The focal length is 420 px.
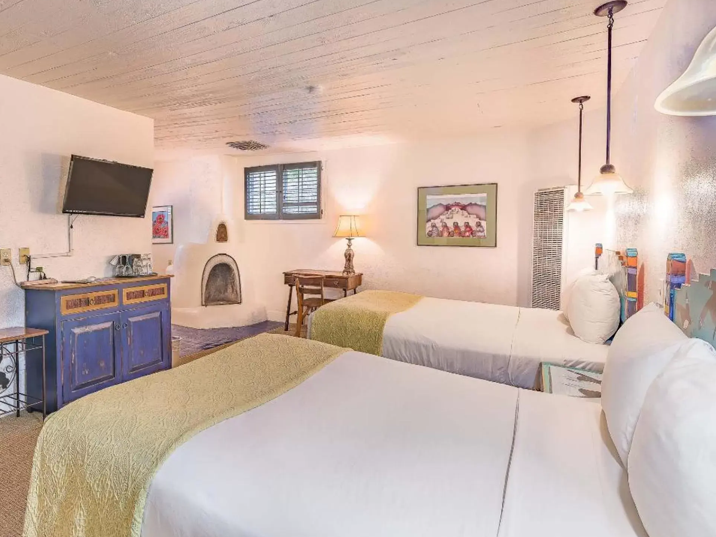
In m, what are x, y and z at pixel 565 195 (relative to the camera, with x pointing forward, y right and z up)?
(4.23, 1.86, 0.70)

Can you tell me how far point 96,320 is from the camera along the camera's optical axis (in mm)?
3023

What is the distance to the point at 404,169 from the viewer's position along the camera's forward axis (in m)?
5.26

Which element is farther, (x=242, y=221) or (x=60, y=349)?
(x=242, y=221)

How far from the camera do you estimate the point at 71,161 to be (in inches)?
113

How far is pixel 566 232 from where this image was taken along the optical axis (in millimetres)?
4220

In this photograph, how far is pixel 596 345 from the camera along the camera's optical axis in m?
2.86

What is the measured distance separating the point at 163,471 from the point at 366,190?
181 inches

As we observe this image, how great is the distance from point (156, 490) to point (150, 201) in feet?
11.0

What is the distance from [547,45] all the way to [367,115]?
1.71m

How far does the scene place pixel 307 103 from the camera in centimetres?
346

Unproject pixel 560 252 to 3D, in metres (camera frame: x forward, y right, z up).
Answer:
(4.38, 1.86, 0.19)

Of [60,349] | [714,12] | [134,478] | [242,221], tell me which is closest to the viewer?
[134,478]

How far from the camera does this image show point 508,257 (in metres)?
4.94

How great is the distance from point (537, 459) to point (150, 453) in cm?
117

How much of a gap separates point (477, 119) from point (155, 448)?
3.96 metres

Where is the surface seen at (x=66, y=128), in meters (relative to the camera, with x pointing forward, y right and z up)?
(3.04, -2.40, 1.15)

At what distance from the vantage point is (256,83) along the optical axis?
2898mm

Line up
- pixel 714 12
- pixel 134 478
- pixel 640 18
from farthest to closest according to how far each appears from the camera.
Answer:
1. pixel 640 18
2. pixel 714 12
3. pixel 134 478

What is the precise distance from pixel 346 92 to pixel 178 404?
2.60 meters

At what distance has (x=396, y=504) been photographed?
113cm

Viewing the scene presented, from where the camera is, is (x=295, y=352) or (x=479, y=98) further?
(x=479, y=98)

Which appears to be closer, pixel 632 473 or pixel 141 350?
pixel 632 473
